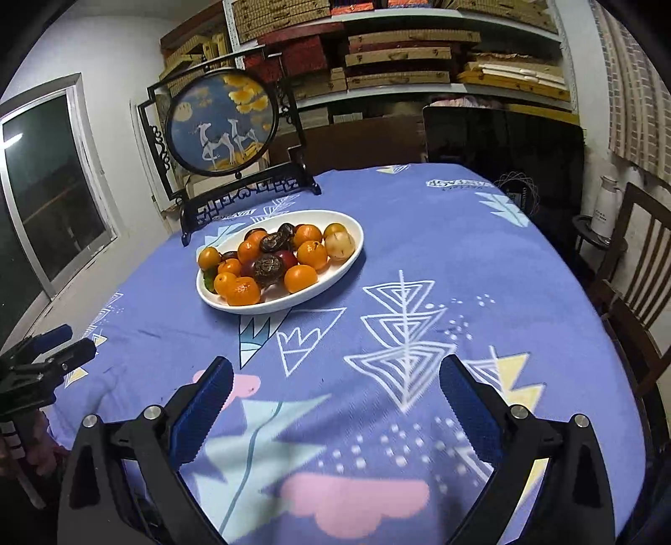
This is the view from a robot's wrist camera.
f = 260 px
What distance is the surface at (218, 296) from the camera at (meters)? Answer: ~0.337 m
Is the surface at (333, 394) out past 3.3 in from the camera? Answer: yes
